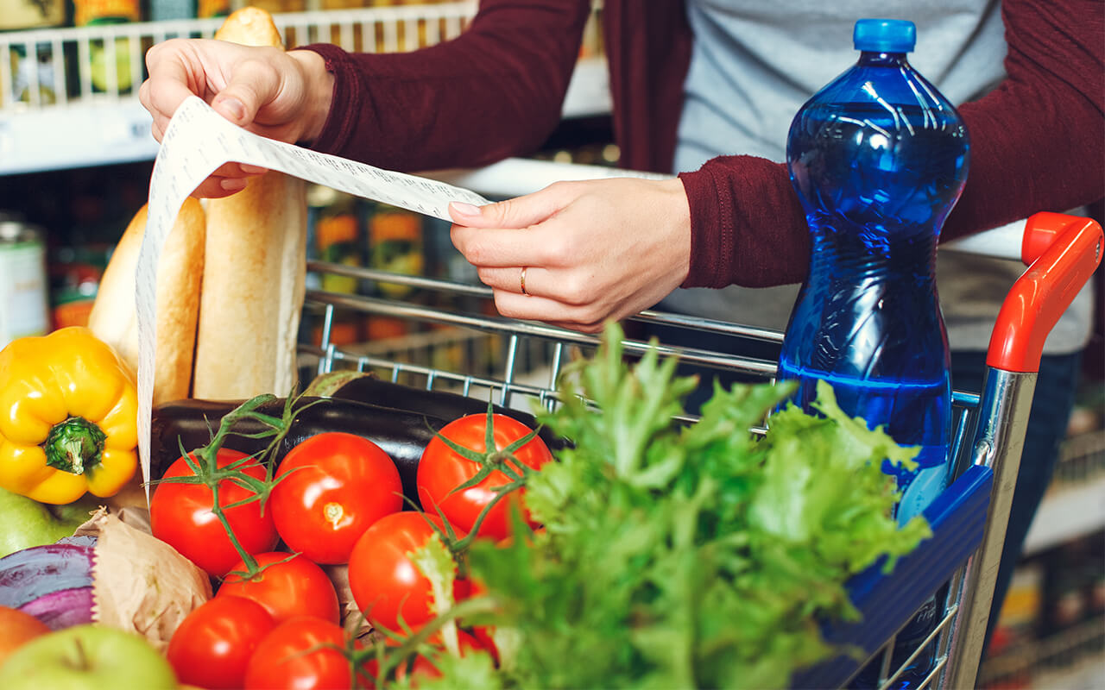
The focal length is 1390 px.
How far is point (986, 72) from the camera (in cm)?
87.2
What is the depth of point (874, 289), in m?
0.682
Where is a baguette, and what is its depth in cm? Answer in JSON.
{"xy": [252, 269], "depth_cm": 84.5}
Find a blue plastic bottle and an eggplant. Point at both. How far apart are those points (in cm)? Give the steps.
Blue plastic bottle: at (879, 262), depth ~ 68.9 cm
Eggplant: at (305, 426), depth ~ 75.3 cm
Difference across the image ~ 30.8 cm
Depth difference = 75.3 - 68.9 = 6.4 cm
Straight-line distance = sqrt(difference across the image**2 + depth difference**2) = sqrt(30.8**2 + 6.4**2) = 31.5 cm
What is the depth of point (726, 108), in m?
0.986
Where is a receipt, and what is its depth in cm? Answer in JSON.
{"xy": [241, 146], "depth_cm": 63.2}
